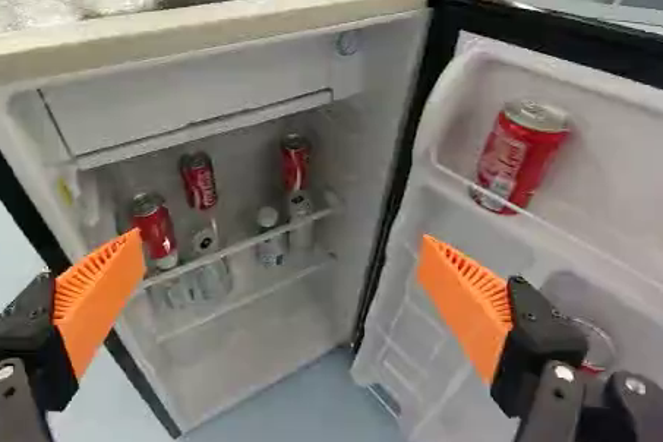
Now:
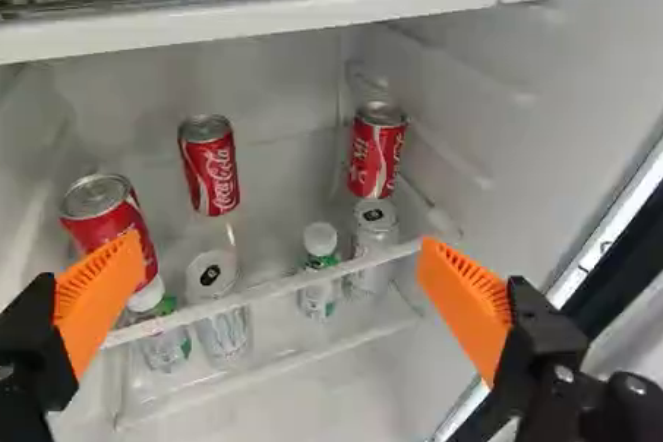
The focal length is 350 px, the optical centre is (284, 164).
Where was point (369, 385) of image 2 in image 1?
[312, 311]
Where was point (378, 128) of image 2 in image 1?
[293, 151]
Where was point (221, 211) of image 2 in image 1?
[207, 206]
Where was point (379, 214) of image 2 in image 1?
[301, 198]
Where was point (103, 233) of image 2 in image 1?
[152, 223]
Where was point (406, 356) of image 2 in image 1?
[330, 286]
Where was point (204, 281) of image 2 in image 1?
[202, 246]
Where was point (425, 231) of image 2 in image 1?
[327, 206]
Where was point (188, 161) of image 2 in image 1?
[187, 180]
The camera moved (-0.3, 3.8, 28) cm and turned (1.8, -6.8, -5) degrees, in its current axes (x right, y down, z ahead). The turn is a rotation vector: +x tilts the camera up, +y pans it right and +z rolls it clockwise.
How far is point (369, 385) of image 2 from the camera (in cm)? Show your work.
In image 1: (312, 311)
Lens distortion: small
Without the rotation = (312, 311) rotated by (-1.8, 6.8, 5) degrees = (341, 330)
Parallax in y = 330 - 385 = -55 px
Pixels from centre = 330 - 164 = 166 px
Depth = (focal length * move down - pixels from centre * move ahead) / parallax = (350 * 3.8 - 166 * 28) / (-55) = (1330 - 4648) / (-55) = -3318 / (-55) = 60.3 cm
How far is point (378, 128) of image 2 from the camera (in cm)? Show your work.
In image 1: (293, 151)
Lens distortion: small
Without the rotation = (293, 151) rotated by (-1.8, 6.8, 5) degrees = (335, 165)
Parallax in x = 335 - 378 = -43 px
Pixels from centre = 335 - 284 = 51 px
Depth = (focal length * move right - pixels from centre * move ahead) / parallax = (350 * (-0.3) - 51 * 28) / (-43) = (-105 - 1428) / (-43) = -1533 / (-43) = 35.7 cm
